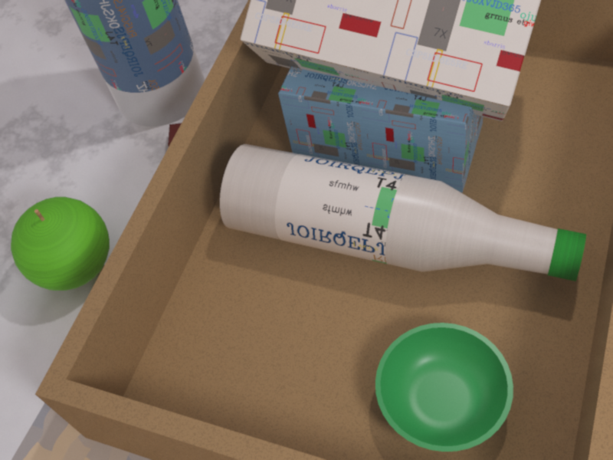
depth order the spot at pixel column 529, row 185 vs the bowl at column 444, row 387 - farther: The spot at pixel column 529, row 185.
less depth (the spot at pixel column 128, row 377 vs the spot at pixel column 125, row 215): The spot at pixel column 128, row 377.
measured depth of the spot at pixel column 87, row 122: 64 cm.
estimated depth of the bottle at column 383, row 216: 48 cm.
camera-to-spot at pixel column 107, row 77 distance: 59 cm.
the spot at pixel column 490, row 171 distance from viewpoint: 55 cm.
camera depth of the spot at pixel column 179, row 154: 51 cm.
